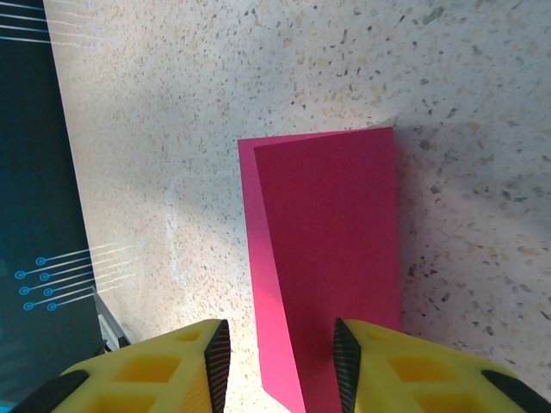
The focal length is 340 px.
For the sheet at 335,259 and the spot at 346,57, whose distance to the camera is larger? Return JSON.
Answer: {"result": "spot at 346,57"}
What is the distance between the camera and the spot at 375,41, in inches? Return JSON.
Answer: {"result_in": 5.3}
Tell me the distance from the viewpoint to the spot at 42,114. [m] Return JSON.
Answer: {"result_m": 0.648}
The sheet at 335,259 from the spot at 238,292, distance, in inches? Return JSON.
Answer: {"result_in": 6.6}
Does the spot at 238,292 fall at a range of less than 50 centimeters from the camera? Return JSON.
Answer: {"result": true}
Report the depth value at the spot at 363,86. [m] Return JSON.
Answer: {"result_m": 0.142}
